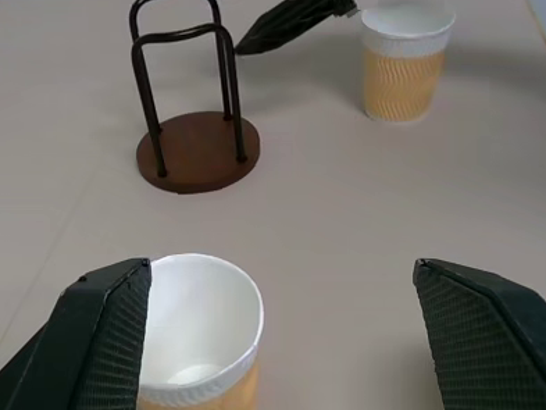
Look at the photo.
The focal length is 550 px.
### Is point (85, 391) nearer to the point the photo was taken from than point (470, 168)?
Yes.

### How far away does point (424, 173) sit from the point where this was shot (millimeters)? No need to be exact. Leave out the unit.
421

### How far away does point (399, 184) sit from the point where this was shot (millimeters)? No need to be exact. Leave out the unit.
412

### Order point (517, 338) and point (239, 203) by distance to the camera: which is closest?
point (517, 338)

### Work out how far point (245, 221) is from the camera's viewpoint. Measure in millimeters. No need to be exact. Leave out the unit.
386

